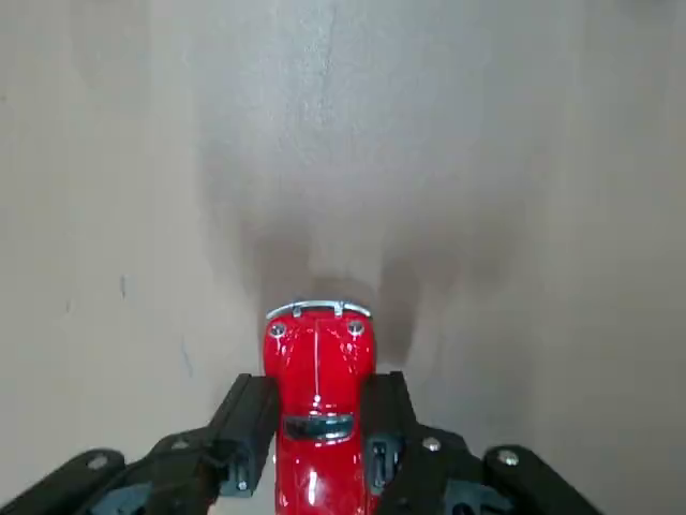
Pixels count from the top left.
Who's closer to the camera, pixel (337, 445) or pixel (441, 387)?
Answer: Pixel (337, 445)
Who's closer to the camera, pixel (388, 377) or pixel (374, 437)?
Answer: Pixel (374, 437)
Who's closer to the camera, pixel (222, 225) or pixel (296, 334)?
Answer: Pixel (296, 334)
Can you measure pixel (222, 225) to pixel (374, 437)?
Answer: About 107 mm
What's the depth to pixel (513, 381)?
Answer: About 181 mm
